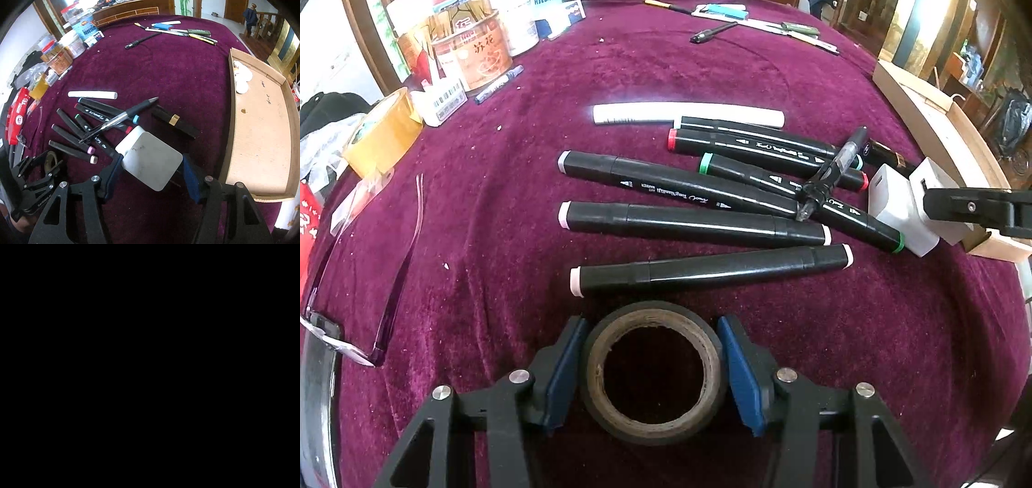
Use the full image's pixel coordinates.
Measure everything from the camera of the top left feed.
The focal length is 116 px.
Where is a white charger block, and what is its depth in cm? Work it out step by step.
Position in the image: (150, 159)
Edges: (134, 176), (159, 139)
Size in the image = √((159 - 134)² + (176 - 139)²) = 45 px
Actual size ≈ 4.5 cm
Distance from the camera = focal length × actual size / size in the image = 116 × 4.5 / 45 = 11.6 cm
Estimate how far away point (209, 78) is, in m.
0.196
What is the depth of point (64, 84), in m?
0.264
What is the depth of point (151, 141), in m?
0.115
